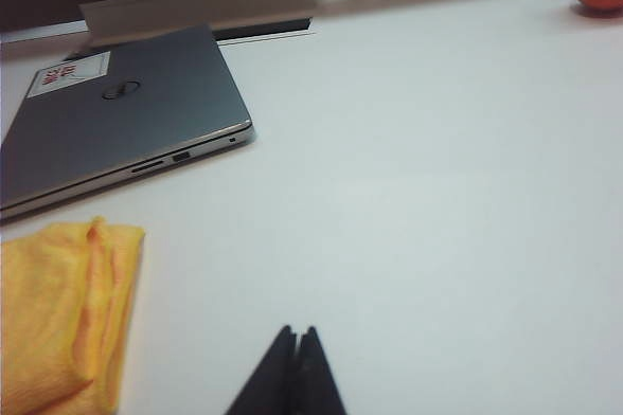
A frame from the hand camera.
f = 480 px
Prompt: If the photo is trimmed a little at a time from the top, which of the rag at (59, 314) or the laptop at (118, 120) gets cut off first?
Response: the laptop

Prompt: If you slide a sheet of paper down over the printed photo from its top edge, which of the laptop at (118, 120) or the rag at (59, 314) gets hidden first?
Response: the laptop

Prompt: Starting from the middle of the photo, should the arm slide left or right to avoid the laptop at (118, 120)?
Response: right

